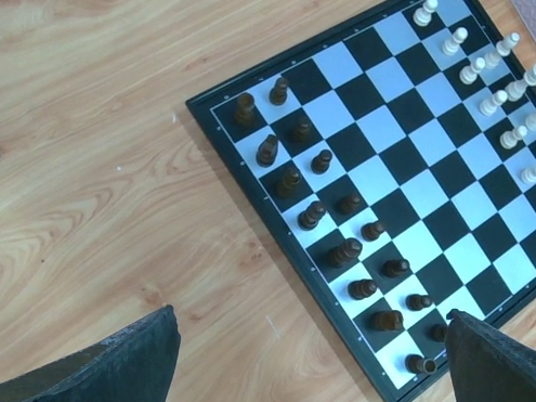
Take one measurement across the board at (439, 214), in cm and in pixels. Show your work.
True size ≈ 31.2 cm
Edge pixels: (320, 36), (508, 318)
Apparent size = sqrt((508 - 320)^2 + (318 - 36)^2) = 339 px
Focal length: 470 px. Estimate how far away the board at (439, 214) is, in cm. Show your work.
Distance = focal length * true size / apparent size = 470 * 31.2 / 339 = 43.3 cm
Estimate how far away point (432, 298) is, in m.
0.415
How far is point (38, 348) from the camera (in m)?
0.357
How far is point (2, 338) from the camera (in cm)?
35.2
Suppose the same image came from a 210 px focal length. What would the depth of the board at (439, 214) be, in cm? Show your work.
Distance = focal length * true size / apparent size = 210 * 31.2 / 339 = 19.3 cm
